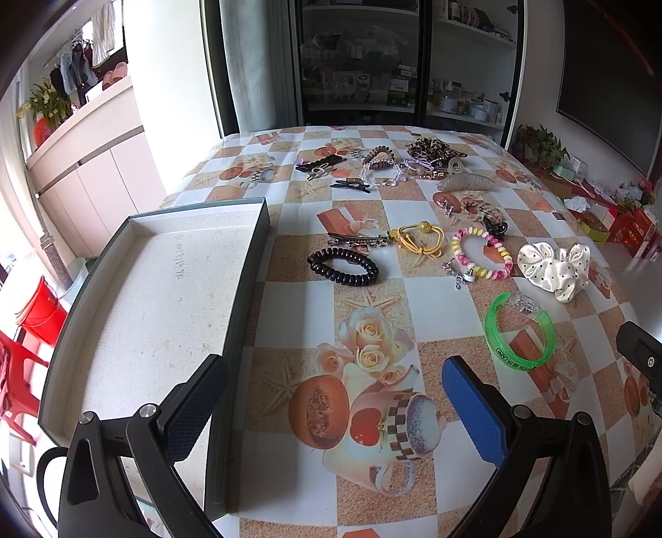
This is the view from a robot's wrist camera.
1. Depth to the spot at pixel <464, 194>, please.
329 mm.
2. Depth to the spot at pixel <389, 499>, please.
114 mm.
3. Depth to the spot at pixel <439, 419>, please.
147 mm.
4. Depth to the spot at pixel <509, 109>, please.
740 mm.
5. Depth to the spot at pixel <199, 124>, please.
545 mm.
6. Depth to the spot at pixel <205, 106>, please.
507 mm.
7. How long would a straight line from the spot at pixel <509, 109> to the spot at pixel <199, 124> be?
1227 mm.
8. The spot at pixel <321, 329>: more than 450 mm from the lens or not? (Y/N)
N.
